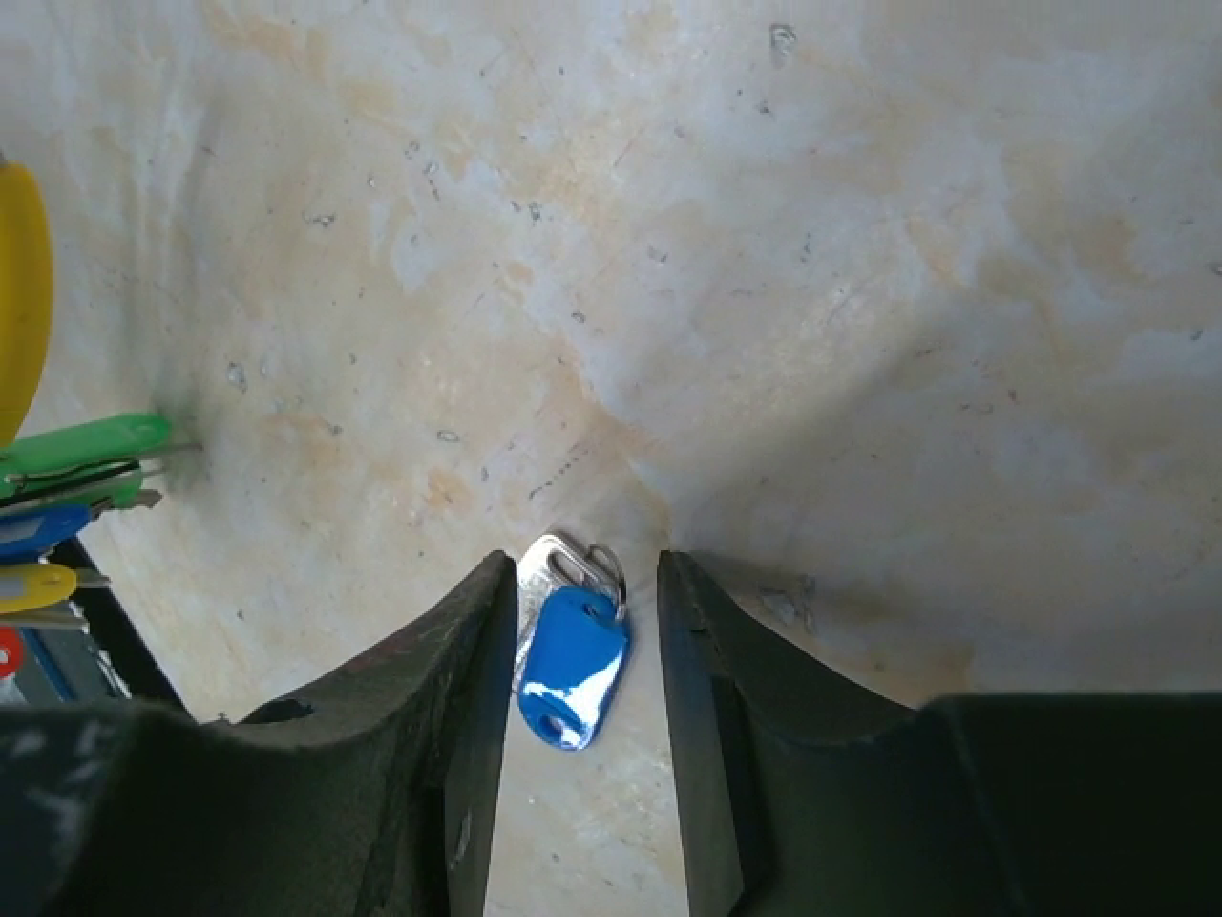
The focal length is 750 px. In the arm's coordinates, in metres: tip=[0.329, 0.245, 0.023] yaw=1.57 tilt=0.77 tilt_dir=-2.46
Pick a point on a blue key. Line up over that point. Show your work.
Blue key: pixel (579, 650)
Where the gripper would land: (621, 546)
Offset right in the image ≈ -0.008 m
Offset up in the image ≈ -0.026 m
Image right, in the arm's axes = (cos(yaw), sin(yaw)) = (cos(1.57), sin(1.57)) = (0.001, 1.000)
Image up, in the arm's axes = (-sin(yaw), cos(yaw)) = (-1.000, 0.001)
Move = offset right × image right + offset up × image up = -0.008 × (0.001, 1.000) + (-0.026) × (-1.000, 0.001) = (0.026, -0.008) m
Target = tip + move = (0.329, 0.245) + (0.026, -0.008) = (0.355, 0.237) m
Length of the move = √(0.026² + (-0.008)²) = 0.027 m
Lined up before the move (within 0.02 m)? 0.027 ≥ 0.02, so no
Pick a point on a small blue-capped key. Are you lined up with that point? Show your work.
Small blue-capped key: pixel (31, 533)
Where the gripper would land: (621, 546)
Offset right in the image ≈ -0.167 m
Offset up in the image ≈ -0.019 m
Image right, in the arm's axes = (cos(yaw), sin(yaw)) = (cos(1.57), sin(1.57)) = (0.001, 1.000)
Image up, in the arm's axes = (-sin(yaw), cos(yaw)) = (-1.000, 0.001)
Move = offset right × image right + offset up × image up = -0.167 × (0.001, 1.000) + (-0.019) × (-1.000, 0.001) = (0.019, -0.167) m
Target = tip + move = (0.329, 0.245) + (0.019, -0.167) = (0.348, 0.078) m
Length of the move = √(0.019² + (-0.167)²) = 0.168 m
Lined up (within 0.02 m)? 0.168 ≥ 0.02, so no
